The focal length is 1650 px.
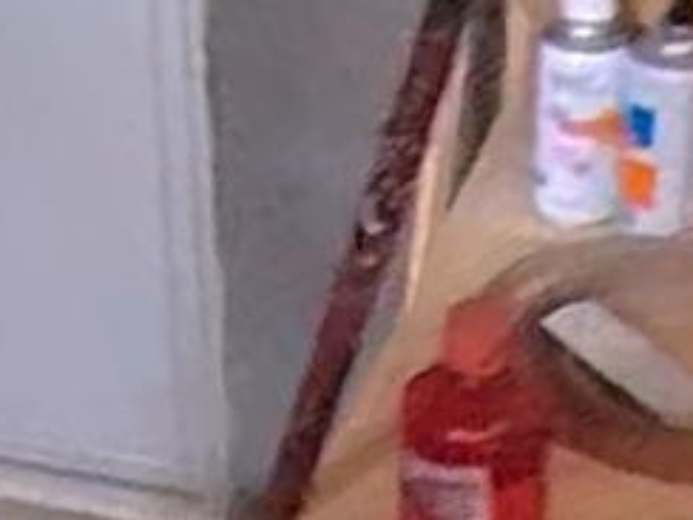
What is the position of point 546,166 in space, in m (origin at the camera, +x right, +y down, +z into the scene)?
(0.138, -0.065, 1.174)

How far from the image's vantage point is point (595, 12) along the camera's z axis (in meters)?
1.13

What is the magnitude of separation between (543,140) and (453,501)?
0.50m

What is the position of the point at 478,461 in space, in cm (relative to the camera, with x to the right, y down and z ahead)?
(5.7, 8.8, 73.1)

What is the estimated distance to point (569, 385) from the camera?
3.508ft

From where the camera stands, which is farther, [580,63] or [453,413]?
[580,63]

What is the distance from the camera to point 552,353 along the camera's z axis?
106.8 cm

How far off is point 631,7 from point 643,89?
60mm

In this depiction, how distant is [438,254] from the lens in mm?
1237

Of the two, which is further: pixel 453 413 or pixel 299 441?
pixel 299 441

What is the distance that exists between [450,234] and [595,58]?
0.16 meters

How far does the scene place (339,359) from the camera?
830 millimetres

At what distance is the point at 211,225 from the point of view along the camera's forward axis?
9.144ft

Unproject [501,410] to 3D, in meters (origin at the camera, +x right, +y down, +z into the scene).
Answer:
(0.067, 0.066, 0.735)

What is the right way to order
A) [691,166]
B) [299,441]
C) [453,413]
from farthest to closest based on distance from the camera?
[691,166] → [299,441] → [453,413]

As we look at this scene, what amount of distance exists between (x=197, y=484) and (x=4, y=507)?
0.31m

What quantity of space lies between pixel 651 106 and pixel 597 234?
92mm

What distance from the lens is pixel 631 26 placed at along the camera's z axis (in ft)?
3.77

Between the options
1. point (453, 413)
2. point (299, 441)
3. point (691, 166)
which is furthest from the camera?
point (691, 166)

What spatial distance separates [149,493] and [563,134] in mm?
1508

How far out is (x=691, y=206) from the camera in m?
1.15

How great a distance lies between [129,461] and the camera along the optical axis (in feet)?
8.67
